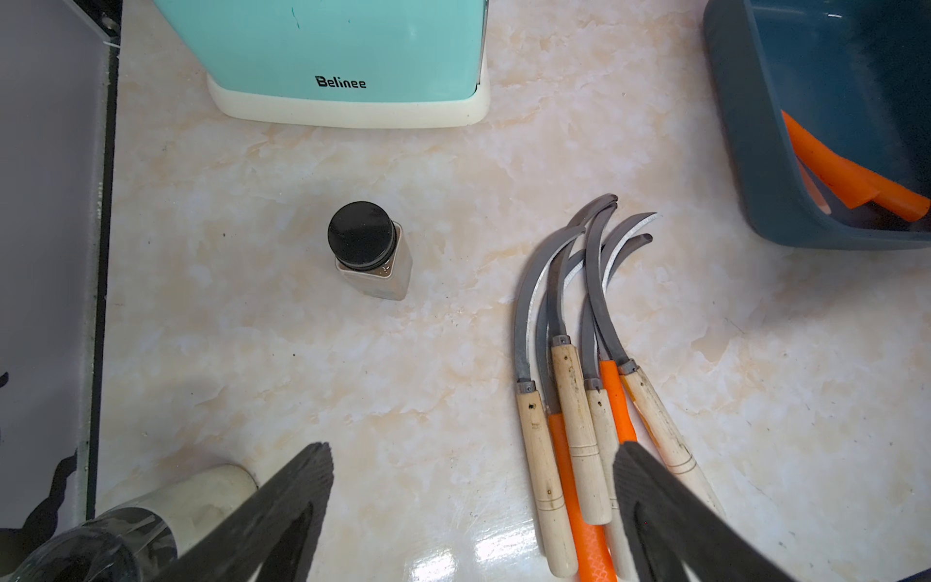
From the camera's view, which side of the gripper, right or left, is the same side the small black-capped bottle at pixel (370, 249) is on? left
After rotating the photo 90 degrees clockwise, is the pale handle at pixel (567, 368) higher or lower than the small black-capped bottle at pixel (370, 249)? lower
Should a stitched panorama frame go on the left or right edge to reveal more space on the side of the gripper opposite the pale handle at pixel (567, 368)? left
